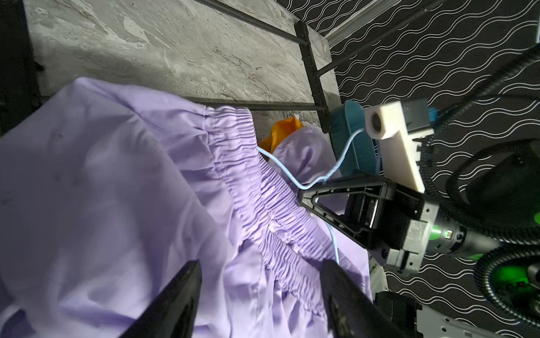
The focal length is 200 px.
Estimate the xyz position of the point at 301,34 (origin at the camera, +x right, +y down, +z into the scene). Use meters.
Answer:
(0.093, -0.373, 0.576)

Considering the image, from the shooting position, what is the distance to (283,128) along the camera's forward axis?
317 millimetres

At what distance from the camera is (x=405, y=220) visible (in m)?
0.192

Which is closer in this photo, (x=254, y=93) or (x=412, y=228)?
(x=412, y=228)

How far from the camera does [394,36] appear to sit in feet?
2.129

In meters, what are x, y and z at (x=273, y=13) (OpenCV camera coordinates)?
(0.009, -0.390, 0.514)

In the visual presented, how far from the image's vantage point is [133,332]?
0.206 feet

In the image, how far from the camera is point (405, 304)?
1.320ft

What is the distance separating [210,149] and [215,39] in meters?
0.268

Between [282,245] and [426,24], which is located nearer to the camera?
[282,245]

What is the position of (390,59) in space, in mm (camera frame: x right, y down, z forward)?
(400, -342, 661)

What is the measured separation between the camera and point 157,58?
27.3 centimetres

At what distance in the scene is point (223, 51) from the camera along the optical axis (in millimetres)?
362

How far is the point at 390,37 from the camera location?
65.6 cm

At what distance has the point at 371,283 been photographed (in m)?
0.633

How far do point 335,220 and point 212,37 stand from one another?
353 mm

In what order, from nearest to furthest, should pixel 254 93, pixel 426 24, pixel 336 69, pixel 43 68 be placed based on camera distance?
pixel 43 68, pixel 254 93, pixel 426 24, pixel 336 69

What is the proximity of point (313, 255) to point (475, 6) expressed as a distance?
2.430ft

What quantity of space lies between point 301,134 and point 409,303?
0.386 meters

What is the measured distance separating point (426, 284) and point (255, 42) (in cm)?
80.5

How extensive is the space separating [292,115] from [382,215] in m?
0.332

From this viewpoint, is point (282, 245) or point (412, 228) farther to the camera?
point (282, 245)

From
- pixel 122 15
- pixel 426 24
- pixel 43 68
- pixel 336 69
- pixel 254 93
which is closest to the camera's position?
pixel 43 68
